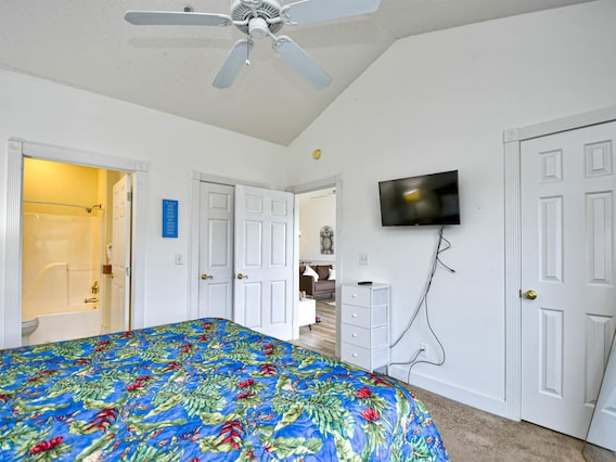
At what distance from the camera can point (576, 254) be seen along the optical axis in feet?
6.93

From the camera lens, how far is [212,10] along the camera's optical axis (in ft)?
7.48

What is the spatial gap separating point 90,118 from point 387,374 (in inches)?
143

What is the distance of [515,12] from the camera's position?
2.35 meters

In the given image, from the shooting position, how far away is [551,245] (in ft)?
7.27

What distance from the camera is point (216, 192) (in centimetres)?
370

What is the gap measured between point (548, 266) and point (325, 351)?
2.42 metres

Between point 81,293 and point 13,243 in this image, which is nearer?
point 13,243

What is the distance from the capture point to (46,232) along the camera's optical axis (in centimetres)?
416

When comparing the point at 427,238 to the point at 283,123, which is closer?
the point at 427,238

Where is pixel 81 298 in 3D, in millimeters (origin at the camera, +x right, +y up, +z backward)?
(-3116, -935, -4362)

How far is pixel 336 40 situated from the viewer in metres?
2.87

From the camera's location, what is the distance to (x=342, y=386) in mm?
1203

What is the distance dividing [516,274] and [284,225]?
2.58m

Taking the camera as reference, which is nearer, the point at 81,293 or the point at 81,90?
the point at 81,90

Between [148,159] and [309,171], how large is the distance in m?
1.85

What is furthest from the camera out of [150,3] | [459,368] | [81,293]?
[81,293]

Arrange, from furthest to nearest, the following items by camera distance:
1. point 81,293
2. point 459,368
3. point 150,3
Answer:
point 81,293 → point 459,368 → point 150,3

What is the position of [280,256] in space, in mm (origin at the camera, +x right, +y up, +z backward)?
(-351, -325, -4045)

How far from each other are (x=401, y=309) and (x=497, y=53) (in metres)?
2.26

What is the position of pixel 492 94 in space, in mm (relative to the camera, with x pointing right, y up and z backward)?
(1444, 1062, -2492)

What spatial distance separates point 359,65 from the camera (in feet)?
10.8

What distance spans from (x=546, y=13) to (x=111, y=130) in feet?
11.9
